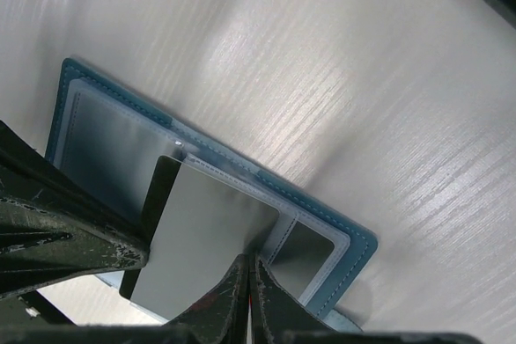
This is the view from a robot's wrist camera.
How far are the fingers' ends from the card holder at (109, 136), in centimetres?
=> 8.2
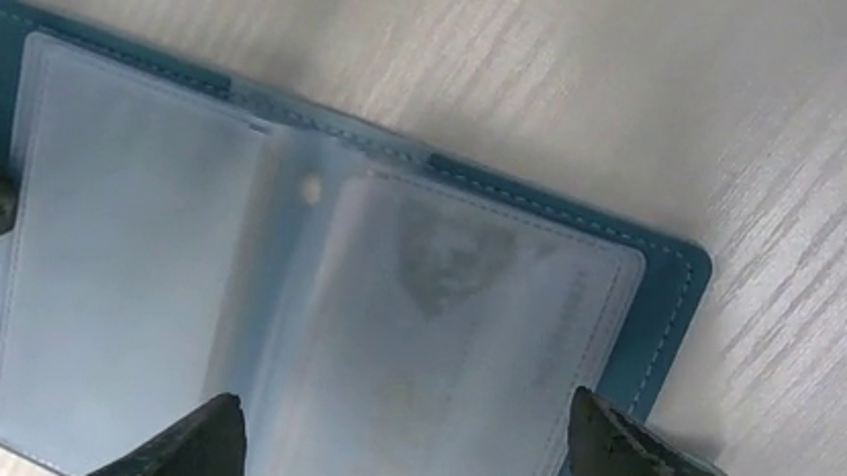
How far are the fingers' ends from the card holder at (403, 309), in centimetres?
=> 2.3
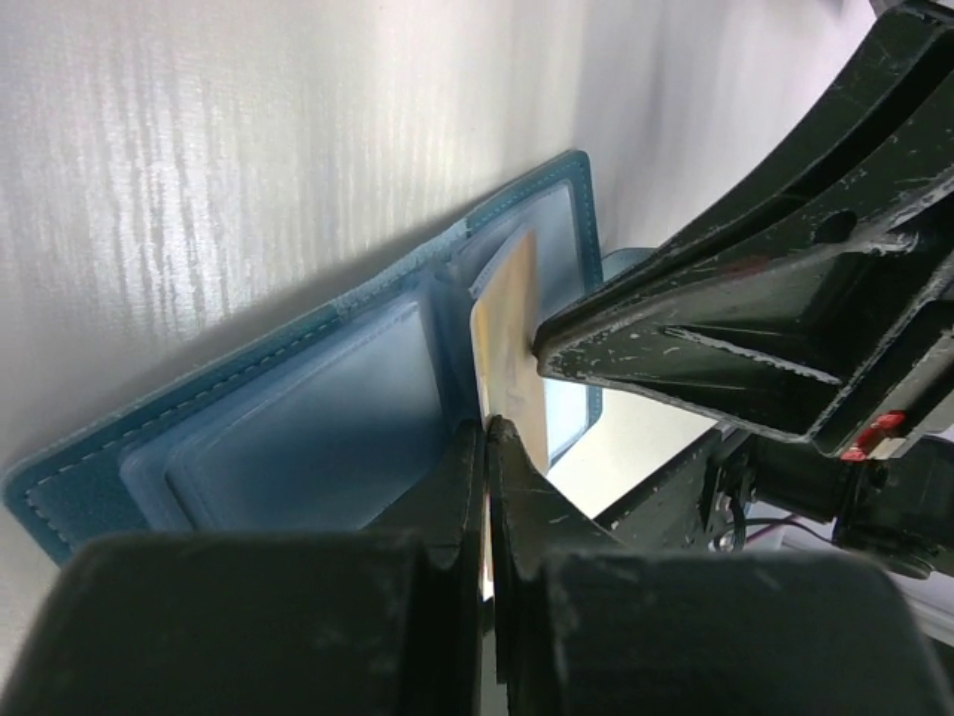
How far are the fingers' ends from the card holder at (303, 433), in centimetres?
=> 5.0
